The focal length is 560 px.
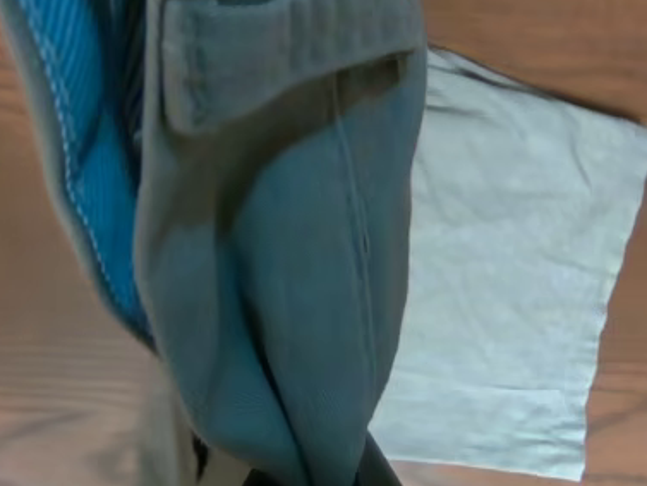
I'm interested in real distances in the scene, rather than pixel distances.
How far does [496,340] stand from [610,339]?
0.278 ft

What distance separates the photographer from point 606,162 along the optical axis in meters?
0.390

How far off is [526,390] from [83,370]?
306mm

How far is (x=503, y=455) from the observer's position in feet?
1.293

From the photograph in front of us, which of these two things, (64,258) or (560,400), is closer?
(64,258)

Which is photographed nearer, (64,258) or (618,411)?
(64,258)

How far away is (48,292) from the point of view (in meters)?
0.363

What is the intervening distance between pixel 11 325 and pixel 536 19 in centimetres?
40.7

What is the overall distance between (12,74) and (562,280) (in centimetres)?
39.1

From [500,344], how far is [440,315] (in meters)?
0.049

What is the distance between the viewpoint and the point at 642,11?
389 millimetres

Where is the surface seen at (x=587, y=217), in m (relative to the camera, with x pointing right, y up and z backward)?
(0.185, 0.018, -0.391)

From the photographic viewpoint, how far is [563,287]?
392mm

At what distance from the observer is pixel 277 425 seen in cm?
7.8

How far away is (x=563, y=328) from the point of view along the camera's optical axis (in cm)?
39.4

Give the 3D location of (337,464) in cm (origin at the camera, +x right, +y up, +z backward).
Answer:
(0.2, -3.1, -7.7)

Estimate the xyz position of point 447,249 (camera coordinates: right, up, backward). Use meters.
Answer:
(0.085, -0.005, -0.384)

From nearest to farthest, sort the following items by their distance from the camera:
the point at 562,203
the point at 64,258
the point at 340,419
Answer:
1. the point at 340,419
2. the point at 64,258
3. the point at 562,203

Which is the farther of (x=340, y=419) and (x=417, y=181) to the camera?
(x=417, y=181)

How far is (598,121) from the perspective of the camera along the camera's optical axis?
0.388 meters

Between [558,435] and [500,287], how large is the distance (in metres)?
0.118

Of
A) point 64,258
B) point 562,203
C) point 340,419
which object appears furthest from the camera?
point 562,203

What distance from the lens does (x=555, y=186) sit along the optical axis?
0.388 metres
